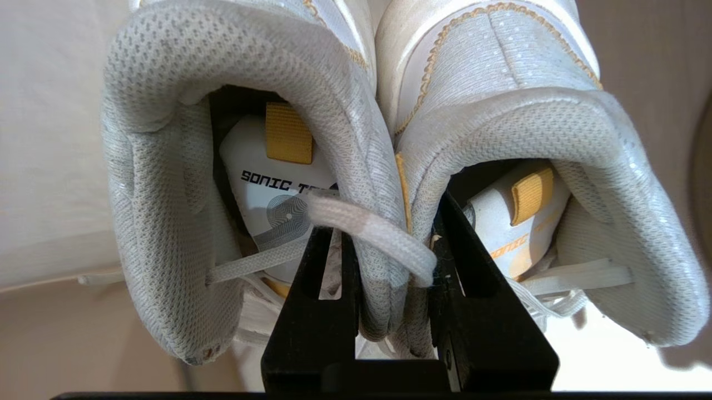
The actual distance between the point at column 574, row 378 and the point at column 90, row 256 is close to 60.3 centimetres.
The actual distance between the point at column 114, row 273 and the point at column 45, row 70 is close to 23.1 centimetres.
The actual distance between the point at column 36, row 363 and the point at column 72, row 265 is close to 11.3 centimetres.
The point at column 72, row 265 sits 38.6 centimetres from the camera.
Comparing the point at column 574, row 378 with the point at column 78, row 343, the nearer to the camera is the point at column 78, row 343.
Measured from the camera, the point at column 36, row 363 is 38.5 centimetres away.
